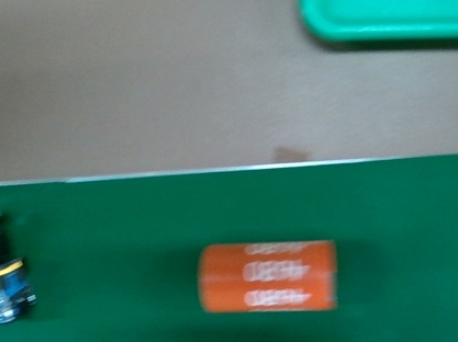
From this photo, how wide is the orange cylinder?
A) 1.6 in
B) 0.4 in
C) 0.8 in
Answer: A) 1.6 in
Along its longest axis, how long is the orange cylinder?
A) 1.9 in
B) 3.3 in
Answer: B) 3.3 in
